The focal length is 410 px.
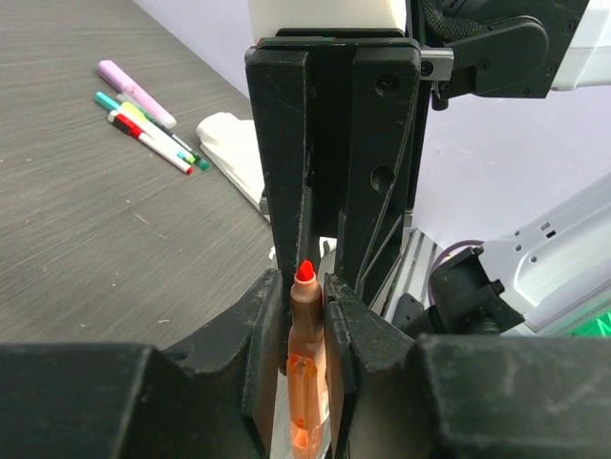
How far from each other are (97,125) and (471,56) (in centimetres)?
40.5

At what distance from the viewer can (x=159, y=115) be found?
515 millimetres

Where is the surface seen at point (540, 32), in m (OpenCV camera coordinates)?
(0.116, -0.097, 0.200)

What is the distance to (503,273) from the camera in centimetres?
37.8

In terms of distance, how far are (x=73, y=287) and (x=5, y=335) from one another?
0.186ft

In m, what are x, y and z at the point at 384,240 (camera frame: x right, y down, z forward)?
(0.034, 0.005, 0.178)

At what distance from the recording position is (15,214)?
1.091ft

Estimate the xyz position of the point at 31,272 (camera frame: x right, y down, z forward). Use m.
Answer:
(-0.206, 0.032, 0.308)

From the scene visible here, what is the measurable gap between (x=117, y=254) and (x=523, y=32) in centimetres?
33.7

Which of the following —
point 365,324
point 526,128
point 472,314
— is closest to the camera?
point 365,324

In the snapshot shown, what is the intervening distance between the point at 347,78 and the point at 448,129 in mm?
561

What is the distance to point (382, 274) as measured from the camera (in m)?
0.195

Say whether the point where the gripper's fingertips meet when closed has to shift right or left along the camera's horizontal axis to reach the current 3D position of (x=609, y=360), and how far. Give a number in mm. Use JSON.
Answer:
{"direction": "right", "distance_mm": 27}

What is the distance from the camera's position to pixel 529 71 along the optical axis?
21.4 cm

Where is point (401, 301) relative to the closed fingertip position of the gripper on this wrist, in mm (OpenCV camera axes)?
(129, 77, 399)

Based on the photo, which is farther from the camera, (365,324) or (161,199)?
(161,199)

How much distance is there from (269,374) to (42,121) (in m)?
0.435

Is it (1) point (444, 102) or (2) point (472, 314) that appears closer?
(1) point (444, 102)

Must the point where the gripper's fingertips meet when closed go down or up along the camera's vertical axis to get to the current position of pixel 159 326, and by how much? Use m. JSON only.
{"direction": "down", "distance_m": 0.061}

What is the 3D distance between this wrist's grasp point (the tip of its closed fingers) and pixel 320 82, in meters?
0.073

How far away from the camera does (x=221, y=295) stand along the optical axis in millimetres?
395

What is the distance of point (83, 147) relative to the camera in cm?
42.5

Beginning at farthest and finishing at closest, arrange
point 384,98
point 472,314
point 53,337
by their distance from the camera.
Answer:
point 472,314, point 53,337, point 384,98

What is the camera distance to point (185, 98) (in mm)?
602

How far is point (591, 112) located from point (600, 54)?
16.90 inches

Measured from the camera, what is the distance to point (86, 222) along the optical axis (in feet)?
1.198
